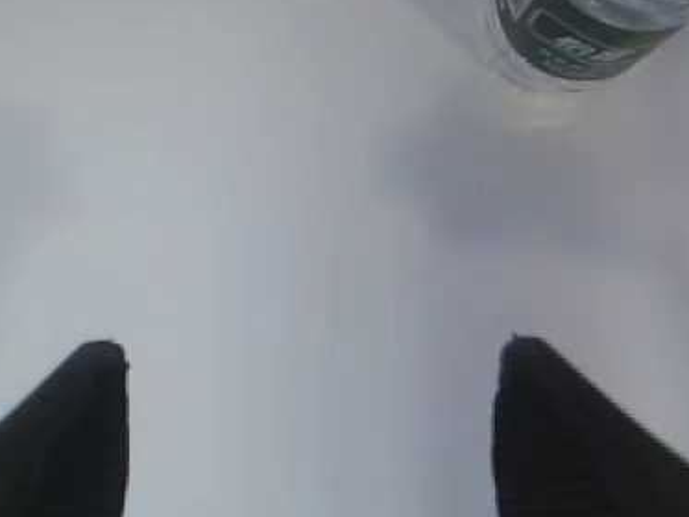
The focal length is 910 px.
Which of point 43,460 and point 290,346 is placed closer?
point 43,460

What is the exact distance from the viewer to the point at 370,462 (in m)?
0.33

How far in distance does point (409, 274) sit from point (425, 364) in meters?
0.03

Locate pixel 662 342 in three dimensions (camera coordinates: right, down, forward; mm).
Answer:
(116, 30, 347)

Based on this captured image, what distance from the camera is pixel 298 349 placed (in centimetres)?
33.4

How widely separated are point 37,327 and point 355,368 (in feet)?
0.38

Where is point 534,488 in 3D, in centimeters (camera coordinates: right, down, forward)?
(2.1, 2.5, 10.7)

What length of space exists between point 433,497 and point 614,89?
0.17 m

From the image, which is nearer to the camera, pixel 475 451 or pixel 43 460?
pixel 43 460

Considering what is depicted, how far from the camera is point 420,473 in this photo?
334mm

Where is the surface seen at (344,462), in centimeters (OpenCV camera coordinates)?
(0.0, 7.2, 33.2)

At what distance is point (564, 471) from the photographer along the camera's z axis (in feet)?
0.32

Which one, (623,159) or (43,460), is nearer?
(43,460)

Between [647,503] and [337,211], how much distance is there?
262 millimetres

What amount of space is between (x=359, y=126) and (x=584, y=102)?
0.290 feet

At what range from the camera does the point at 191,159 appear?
337 mm

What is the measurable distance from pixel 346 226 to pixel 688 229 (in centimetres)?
12.9

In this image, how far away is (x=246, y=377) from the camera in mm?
332

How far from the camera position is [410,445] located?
335mm

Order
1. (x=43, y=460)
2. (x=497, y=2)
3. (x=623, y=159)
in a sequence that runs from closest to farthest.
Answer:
1. (x=43, y=460)
2. (x=497, y=2)
3. (x=623, y=159)

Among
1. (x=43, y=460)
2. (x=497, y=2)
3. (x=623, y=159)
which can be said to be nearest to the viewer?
(x=43, y=460)

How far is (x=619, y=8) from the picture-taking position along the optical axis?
26.1 cm

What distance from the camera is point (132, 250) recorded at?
1.090ft
